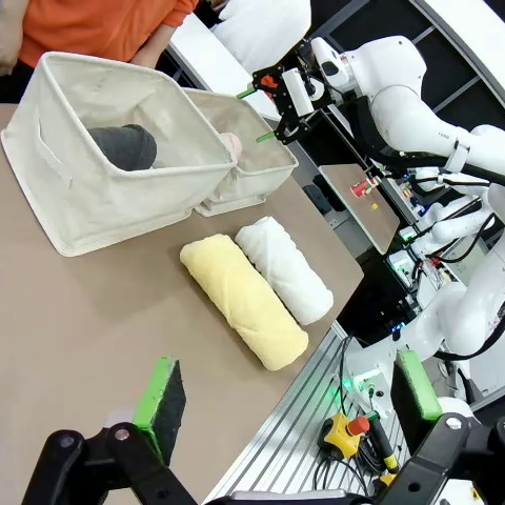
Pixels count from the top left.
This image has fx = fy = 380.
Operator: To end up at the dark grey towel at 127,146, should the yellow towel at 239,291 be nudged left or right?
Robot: left
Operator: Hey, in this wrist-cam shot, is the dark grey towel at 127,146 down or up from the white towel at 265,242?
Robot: up
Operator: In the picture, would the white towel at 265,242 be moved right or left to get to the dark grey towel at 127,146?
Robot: left
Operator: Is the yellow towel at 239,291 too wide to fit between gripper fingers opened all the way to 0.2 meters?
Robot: no
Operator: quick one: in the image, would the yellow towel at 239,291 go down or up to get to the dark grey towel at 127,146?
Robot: up
